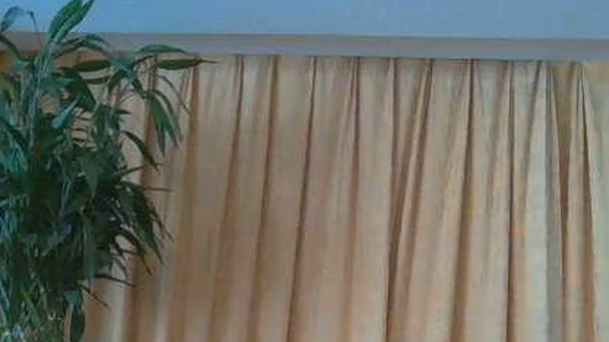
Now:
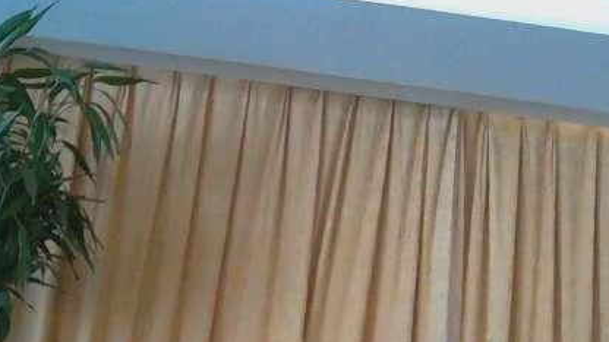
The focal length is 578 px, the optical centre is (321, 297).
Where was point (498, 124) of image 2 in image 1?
[594, 73]
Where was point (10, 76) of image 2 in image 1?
[70, 70]
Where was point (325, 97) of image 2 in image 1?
[396, 64]
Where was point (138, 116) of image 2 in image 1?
[203, 104]
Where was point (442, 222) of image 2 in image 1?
[535, 189]
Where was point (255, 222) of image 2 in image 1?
[329, 205]
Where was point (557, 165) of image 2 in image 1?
out of view
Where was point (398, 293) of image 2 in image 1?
[490, 270]
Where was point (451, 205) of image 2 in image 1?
[544, 168]
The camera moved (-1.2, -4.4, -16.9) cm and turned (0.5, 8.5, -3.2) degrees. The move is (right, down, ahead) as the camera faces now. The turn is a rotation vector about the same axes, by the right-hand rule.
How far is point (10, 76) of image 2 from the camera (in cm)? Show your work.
Same point in image 1: (70, 70)
Lens distortion: small
Without the rotation = (70, 70) rotated by (-0.5, -8.5, 3.2) degrees = (-24, 41)
Parallax in y = 41 - 76 = -35 px
Pixels from centre = 41 - 297 = -256 px
Depth = (focal length * move down - pixels from centre * move ahead) / parallax = (578 * (-4.4) - (-256) * (-16.9)) / (-35) = (-2543.2 - 4326.4) / (-35) = -6869.6 / (-35) = 196.3 cm
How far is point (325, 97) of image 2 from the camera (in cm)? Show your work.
Same point in image 1: (396, 64)
Lens distortion: small
Without the rotation = (396, 64) rotated by (-0.5, -8.5, 3.2) degrees = (322, 74)
Parallax in y = 74 - 97 = -23 px
Pixels from centre = 74 - 297 = -223 px
Depth = (focal length * move down - pixels from centre * move ahead) / parallax = (578 * (-4.4) - (-223) * (-16.9)) / (-23) = (-2543.2 - 3768.7) / (-23) = -6311.9 / (-23) = 274.4 cm
